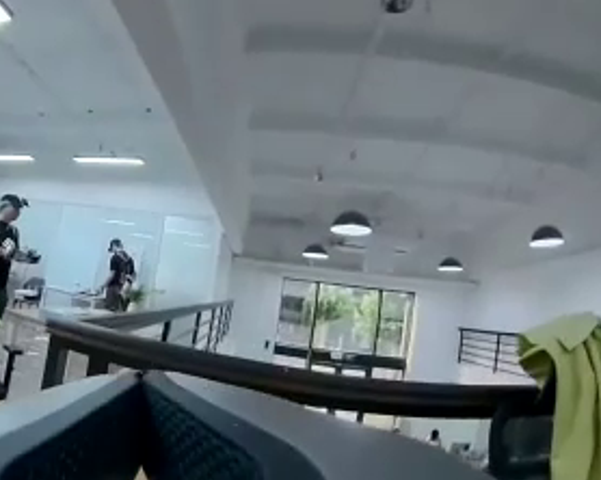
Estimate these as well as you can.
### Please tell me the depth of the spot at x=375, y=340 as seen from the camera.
7.740 m.

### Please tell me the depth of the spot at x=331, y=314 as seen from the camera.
7.716 m.

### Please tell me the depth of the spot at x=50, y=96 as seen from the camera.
3.369 m.

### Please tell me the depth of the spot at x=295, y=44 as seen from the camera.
3.111 m.

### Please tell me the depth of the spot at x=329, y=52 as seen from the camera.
3.267 m.

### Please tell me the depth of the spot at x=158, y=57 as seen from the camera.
1.221 m.

